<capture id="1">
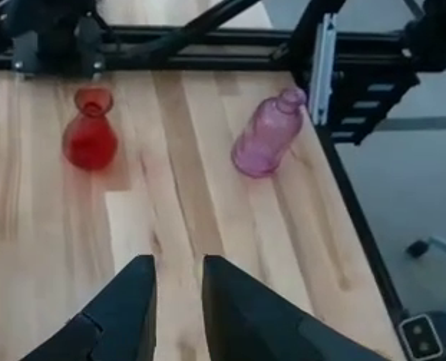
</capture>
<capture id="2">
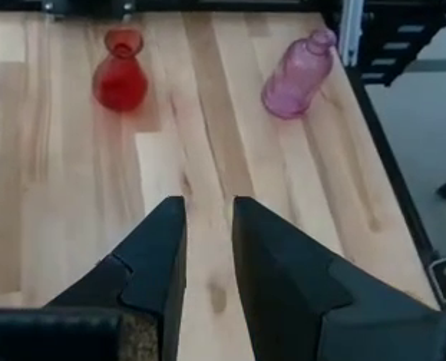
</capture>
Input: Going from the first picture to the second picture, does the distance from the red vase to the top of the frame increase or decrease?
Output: decrease
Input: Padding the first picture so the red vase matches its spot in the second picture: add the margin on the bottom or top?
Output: bottom
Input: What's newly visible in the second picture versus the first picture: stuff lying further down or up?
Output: down
